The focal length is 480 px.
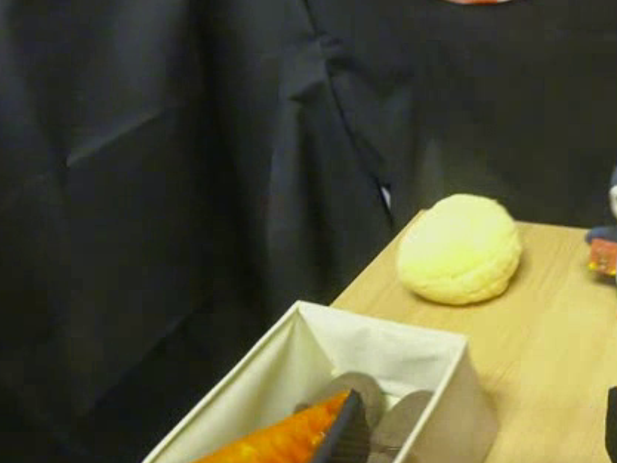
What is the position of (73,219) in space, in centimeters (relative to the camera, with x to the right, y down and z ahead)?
(-43.3, -1.5, 80.3)

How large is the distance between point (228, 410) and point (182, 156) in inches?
25.14

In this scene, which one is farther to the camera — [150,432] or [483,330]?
[150,432]

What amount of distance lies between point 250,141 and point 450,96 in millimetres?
447

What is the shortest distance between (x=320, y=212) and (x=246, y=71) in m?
0.400

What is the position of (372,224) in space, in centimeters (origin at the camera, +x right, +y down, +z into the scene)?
(15.0, -2.0, 115.1)

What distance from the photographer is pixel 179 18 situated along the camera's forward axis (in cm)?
85.9

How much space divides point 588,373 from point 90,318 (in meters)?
0.811

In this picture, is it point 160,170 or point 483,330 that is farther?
point 160,170

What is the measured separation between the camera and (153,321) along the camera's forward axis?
0.930 meters

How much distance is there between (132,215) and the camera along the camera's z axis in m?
0.886

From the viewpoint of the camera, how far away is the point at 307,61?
3.283 ft

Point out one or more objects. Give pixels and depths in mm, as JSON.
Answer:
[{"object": "bench", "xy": [562, 363], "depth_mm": 464}]

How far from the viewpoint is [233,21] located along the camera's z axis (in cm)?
93.8

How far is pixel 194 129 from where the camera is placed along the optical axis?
3.078 feet

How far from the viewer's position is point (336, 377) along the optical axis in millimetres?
502

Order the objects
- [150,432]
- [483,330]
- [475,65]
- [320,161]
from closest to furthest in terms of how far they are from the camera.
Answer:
1. [483,330]
2. [475,65]
3. [150,432]
4. [320,161]

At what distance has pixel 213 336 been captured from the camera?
1030mm
